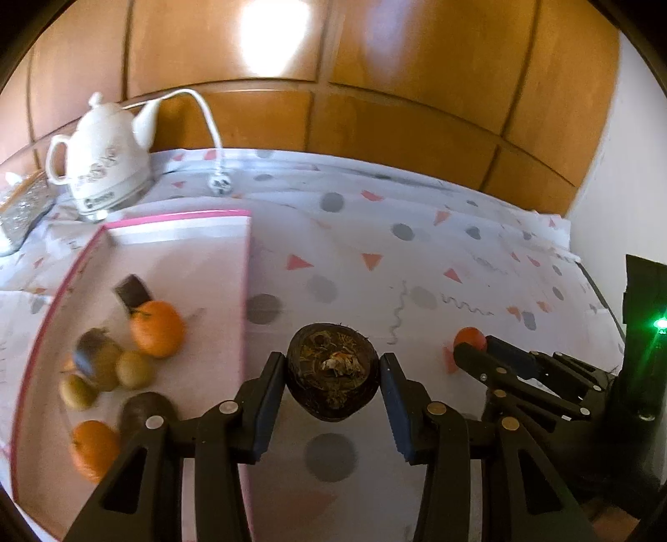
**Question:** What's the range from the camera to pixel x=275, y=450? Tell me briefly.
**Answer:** Close to 0.126 metres.

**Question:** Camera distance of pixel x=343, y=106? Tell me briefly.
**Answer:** Roughly 0.359 metres.

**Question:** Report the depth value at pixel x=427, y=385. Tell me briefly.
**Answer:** I'd estimate 0.175 metres.

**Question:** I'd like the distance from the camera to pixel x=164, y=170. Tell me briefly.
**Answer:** Approximately 0.350 metres.

